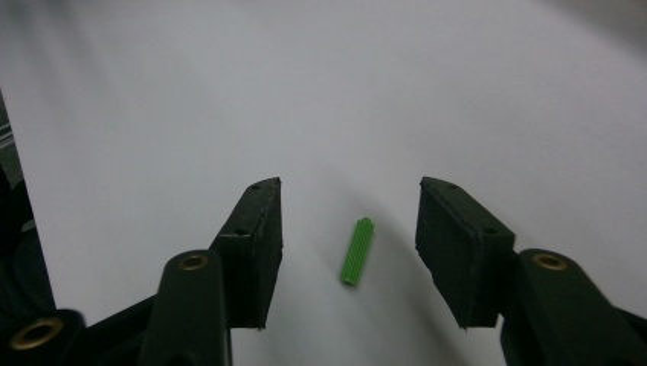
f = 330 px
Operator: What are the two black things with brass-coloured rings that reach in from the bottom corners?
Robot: They look like the fingers of a gripper.
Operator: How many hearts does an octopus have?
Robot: Three hearts
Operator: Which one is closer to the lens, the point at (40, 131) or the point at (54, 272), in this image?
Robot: the point at (54, 272)
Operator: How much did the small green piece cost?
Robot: Can't tell from the photo
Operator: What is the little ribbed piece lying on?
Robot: A plain white surface
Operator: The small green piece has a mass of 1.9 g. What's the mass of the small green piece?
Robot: The small green piece has a mass of 1.9 g.
